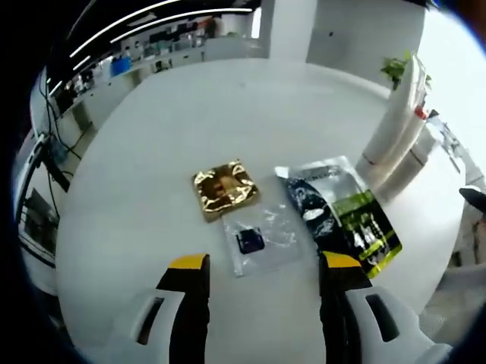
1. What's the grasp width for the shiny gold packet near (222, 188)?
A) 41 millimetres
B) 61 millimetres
B) 61 millimetres
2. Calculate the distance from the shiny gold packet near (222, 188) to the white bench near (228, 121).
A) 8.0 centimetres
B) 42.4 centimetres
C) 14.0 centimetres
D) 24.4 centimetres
C) 14.0 centimetres
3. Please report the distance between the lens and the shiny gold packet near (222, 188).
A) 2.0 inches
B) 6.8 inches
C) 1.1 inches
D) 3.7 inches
B) 6.8 inches
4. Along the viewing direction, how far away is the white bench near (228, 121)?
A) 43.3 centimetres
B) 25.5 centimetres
B) 25.5 centimetres
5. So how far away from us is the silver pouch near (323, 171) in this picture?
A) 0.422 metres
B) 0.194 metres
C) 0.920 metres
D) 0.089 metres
B) 0.194 metres
